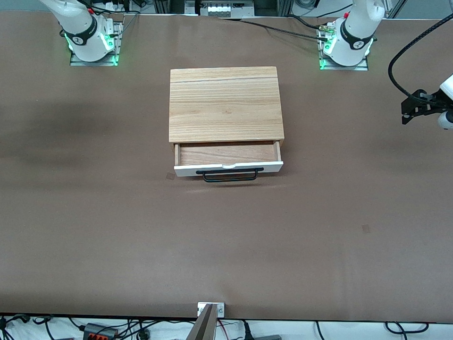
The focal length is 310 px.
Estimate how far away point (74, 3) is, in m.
1.05
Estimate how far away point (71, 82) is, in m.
1.24
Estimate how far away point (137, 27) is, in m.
1.33
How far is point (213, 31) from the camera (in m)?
1.31
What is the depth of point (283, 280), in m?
1.00
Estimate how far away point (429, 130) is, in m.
1.17
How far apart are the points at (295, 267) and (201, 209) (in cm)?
36.3
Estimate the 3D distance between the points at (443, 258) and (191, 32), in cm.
125.8
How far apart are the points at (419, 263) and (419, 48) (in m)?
0.88
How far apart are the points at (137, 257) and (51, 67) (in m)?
0.86
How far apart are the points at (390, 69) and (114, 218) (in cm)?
122.2
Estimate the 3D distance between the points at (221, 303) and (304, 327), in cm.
26.8
